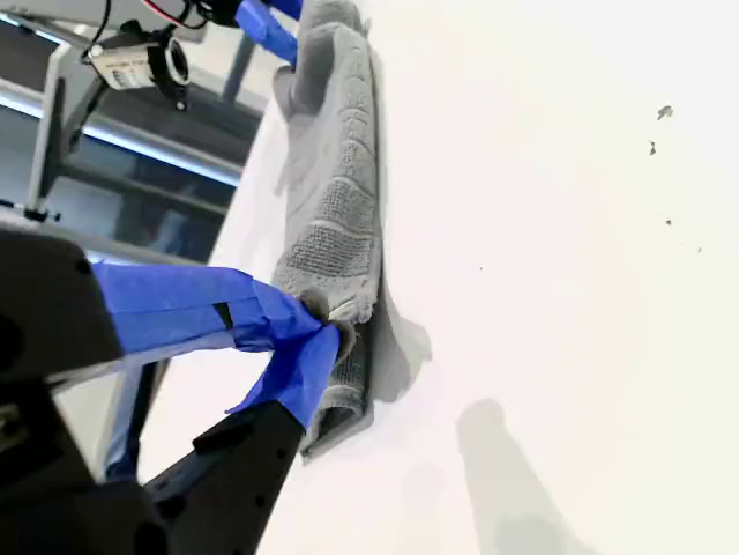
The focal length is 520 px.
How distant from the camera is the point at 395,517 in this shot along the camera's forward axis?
0.181 meters

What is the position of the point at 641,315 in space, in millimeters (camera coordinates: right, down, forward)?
(64, 9, 126)

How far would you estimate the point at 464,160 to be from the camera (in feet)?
0.703

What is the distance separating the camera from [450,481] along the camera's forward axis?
6.43 inches

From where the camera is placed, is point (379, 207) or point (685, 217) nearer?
point (685, 217)

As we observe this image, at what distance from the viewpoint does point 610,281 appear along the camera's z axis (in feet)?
0.446

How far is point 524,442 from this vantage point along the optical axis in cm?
14.4

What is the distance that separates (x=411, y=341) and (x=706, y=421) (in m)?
0.110

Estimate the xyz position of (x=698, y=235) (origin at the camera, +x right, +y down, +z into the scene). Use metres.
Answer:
(0.074, -0.009, 0.120)

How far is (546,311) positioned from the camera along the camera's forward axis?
151 millimetres

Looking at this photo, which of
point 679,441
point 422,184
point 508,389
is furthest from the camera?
point 422,184

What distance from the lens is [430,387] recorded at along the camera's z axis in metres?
0.185

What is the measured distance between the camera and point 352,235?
249 mm

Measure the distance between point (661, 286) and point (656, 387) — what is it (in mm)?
24

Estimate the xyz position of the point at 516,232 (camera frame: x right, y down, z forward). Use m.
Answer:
(0.047, -0.014, 0.172)

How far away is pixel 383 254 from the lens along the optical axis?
0.819 ft

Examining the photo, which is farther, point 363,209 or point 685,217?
point 363,209

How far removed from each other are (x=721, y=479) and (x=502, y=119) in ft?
0.465

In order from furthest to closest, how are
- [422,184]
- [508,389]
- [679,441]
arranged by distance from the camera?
[422,184]
[508,389]
[679,441]

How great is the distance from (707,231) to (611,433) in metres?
0.051

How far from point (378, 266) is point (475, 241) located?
64mm

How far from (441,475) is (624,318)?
7.6cm

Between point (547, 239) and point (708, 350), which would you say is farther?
point (547, 239)
